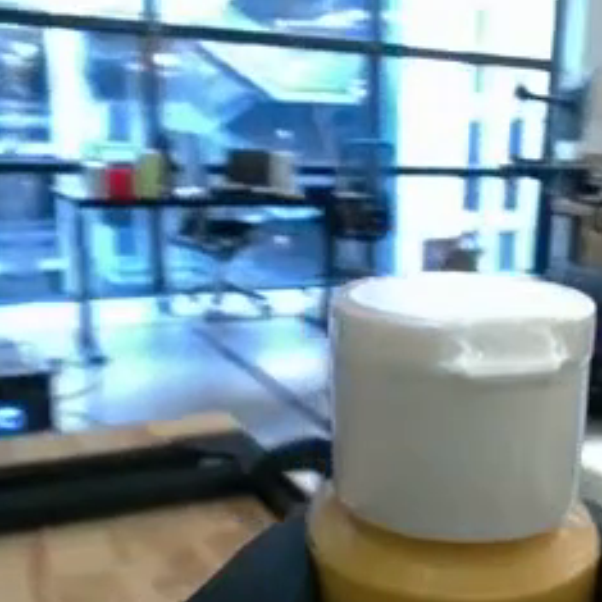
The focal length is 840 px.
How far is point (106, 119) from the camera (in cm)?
408.4
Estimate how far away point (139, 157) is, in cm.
382.0
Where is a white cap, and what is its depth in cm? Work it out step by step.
Location: (457, 344)
Edges: (334, 407), (582, 407)
Size in pixels = 582 - 334 = 248 px
Real size ≈ 2.4 cm
Distance = focal length × real size / size in pixels = 840 × 2.4 / 248 = 8.1 cm
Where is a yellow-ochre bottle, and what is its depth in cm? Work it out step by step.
Location: (452, 534)
Edges: (318, 572), (595, 572)
Size in pixels = 595 - 318 = 277 px
Real size ≈ 2.8 cm
Distance = focal length × real size / size in pixels = 840 × 2.8 / 277 = 8.5 cm
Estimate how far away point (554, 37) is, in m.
4.699
